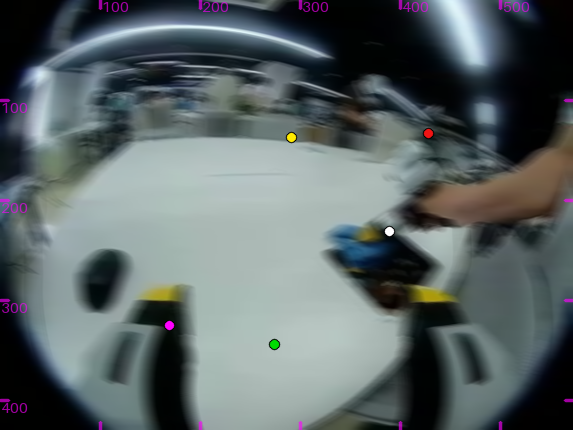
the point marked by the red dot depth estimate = 1.708 m
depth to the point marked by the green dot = 0.179 m
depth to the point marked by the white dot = 0.296 m
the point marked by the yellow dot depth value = 1.899 m
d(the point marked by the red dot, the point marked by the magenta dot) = 2.541 m
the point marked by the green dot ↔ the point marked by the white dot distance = 0.249 m
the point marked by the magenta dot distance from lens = 0.061 m
